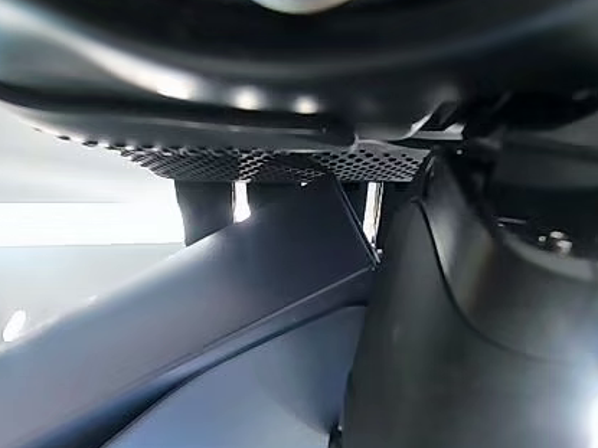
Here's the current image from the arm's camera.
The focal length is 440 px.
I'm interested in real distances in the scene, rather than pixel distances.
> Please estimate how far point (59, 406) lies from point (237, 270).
5.2 cm
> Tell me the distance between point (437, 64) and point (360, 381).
5.6 cm
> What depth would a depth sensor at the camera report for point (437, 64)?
5.7 cm
